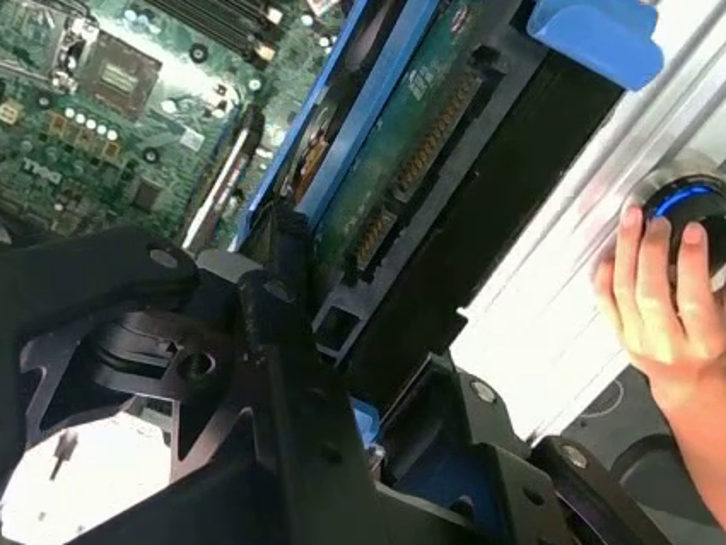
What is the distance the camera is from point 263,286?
116mm

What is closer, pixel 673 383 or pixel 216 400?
pixel 216 400

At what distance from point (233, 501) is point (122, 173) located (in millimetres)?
412

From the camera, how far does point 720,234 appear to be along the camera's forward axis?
0.462 meters

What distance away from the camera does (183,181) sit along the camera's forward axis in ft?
1.494

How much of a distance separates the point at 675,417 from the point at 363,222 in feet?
1.761

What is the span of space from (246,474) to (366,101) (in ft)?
0.309

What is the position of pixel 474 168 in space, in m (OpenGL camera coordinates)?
(0.018, 0.017, -0.115)

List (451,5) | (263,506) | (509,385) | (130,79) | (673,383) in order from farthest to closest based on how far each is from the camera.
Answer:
(509,385), (673,383), (130,79), (451,5), (263,506)

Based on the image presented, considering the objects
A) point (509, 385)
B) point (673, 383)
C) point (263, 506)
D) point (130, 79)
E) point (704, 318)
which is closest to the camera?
point (263, 506)

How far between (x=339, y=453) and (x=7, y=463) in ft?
0.121

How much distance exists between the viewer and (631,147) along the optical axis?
1.602 ft

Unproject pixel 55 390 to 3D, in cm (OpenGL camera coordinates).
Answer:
(-4.6, -1.7, -9.6)

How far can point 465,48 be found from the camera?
0.114 meters

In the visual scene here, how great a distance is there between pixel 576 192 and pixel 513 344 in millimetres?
133

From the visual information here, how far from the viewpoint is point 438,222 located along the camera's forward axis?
11.9 cm

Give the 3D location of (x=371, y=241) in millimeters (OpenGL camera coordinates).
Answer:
(1, 5, -124)

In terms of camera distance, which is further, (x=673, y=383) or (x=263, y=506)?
(x=673, y=383)

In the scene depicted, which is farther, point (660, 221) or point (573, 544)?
point (660, 221)

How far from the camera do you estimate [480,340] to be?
558 millimetres

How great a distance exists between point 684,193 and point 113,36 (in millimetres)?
381

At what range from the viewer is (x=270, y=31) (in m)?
0.410

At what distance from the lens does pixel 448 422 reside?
120mm
